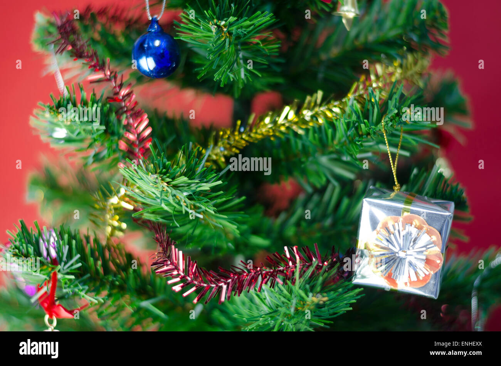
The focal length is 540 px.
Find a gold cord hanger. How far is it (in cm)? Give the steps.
Position in the image: (392, 163)
Opposite edges: (387, 113), (397, 190)
Size in the image = √((397 − 387)² + (190 − 113)²) = 78 px
Real size ≈ 4.3 cm
Distance from the camera = focal length × real size / size in the image = 540 × 4.3 / 78 = 29.8 cm
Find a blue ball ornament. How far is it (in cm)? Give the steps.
Position in the image: (156, 52)
Opposite edges: (152, 18), (160, 77)
Size in the image = √((160 − 152)² + (77 − 18)²) = 60 px
Real size ≈ 3.2 cm
Distance from the camera = focal length × real size / size in the image = 540 × 3.2 / 60 = 28.8 cm
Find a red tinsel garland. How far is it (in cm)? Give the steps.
Position in the image: (240, 273)
Opposite edges: (155, 270), (348, 272)
Size in the image = √((348 − 155)² + (272 − 270)²) = 193 px
Real size ≈ 10.0 cm
Distance from the camera = focal length × real size / size in the image = 540 × 10.0 / 193 = 28.0 cm
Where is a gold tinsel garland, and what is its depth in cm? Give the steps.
Position in the image: (312, 110)
Opposite edges: (208, 153), (427, 62)
Size in the image = √((427 − 208)² + (153 − 62)²) = 237 px
Real size ≈ 13.3 cm
Distance from the camera = focal length × real size / size in the image = 540 × 13.3 / 237 = 30.3 cm
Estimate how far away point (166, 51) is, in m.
0.291
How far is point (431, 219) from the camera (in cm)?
27.6
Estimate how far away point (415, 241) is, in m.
0.277
